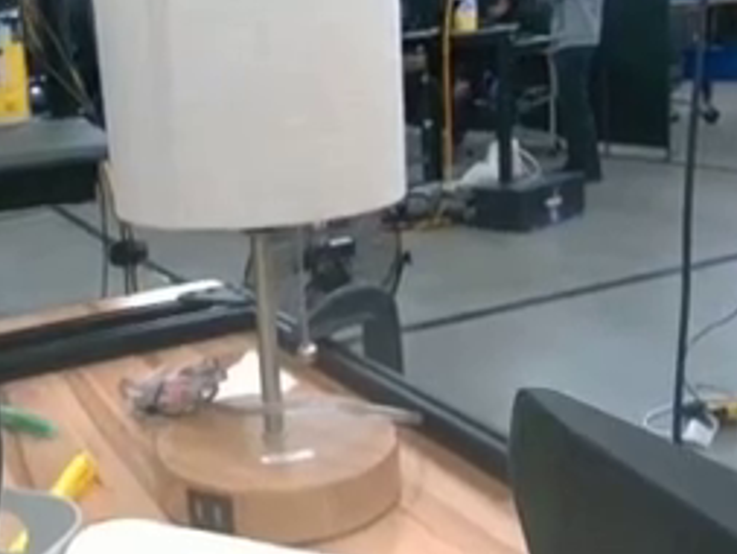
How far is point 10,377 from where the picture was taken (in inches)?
29.15

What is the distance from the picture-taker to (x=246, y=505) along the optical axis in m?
0.488

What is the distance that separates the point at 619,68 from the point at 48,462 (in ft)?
15.762

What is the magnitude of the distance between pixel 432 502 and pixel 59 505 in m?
0.233

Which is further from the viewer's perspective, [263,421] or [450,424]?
[450,424]

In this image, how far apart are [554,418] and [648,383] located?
3128 mm

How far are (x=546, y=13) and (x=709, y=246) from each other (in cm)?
149.1

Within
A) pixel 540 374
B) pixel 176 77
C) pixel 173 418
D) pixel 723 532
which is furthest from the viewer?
pixel 540 374

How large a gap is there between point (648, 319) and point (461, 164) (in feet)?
6.958

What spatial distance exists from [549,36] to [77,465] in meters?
4.740

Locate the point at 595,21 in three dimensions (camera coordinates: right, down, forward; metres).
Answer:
(1.058, -1.233, 4.857)

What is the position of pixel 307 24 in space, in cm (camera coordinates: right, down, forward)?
(-2.8, -11.0, 41.3)

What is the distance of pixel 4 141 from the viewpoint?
1.154 meters

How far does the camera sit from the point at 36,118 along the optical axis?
4.705 ft

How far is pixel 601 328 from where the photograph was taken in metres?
3.580

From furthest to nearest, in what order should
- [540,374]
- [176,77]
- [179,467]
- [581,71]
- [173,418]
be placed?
1. [581,71]
2. [540,374]
3. [173,418]
4. [179,467]
5. [176,77]

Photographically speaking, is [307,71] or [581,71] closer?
[307,71]

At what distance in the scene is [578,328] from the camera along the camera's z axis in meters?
3.589

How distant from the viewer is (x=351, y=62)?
0.428 metres

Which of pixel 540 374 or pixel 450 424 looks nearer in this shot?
pixel 450 424

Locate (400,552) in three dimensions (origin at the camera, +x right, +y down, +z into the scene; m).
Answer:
(0.014, 0.139, 0.490)

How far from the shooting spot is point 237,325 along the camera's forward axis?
2.780 feet

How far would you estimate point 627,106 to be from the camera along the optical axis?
5.029 meters
